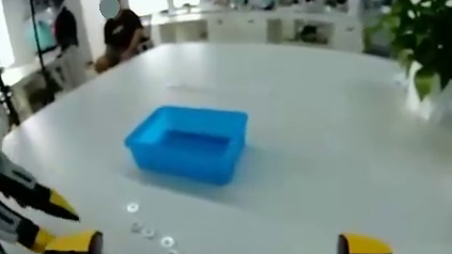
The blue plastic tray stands 5.5 centimeters high.
